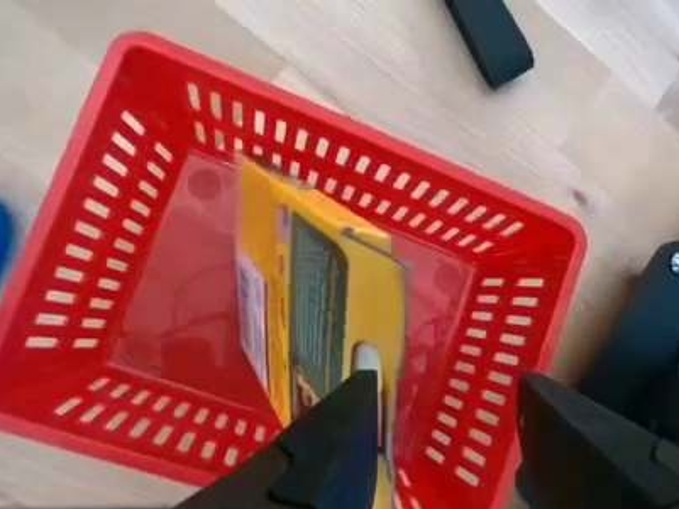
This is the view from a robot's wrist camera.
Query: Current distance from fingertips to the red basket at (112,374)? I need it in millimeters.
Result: 139 mm.
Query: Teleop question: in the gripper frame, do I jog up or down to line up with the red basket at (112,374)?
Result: Down.
